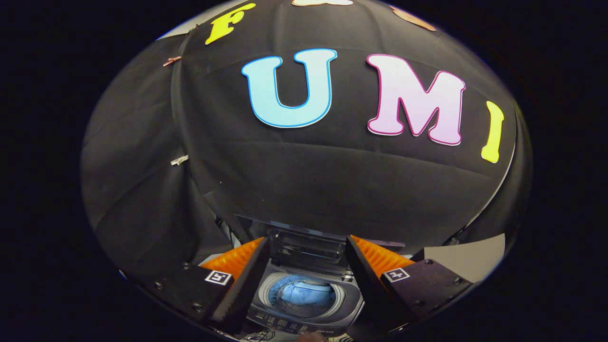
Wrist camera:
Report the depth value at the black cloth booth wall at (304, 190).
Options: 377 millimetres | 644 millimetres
644 millimetres
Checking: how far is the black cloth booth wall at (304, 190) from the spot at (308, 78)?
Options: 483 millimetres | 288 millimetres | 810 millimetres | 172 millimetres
483 millimetres
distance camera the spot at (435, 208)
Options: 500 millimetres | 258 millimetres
500 millimetres
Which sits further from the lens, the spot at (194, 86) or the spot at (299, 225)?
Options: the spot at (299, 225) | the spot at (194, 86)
the spot at (299, 225)
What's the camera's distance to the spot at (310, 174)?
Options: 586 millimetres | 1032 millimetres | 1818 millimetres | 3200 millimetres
586 millimetres
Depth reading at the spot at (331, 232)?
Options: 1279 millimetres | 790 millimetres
790 millimetres
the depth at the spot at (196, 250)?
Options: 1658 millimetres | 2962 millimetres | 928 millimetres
928 millimetres
